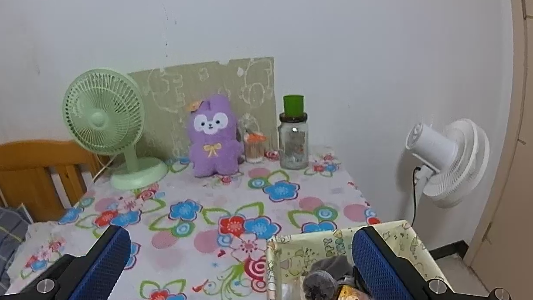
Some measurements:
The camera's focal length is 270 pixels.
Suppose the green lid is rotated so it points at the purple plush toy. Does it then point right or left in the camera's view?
left
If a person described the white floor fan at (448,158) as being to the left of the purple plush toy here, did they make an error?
yes
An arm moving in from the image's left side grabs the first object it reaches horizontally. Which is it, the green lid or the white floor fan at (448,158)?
the green lid
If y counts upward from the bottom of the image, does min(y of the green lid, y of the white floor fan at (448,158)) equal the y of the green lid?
no
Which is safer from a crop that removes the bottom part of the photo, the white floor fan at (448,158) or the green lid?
the green lid
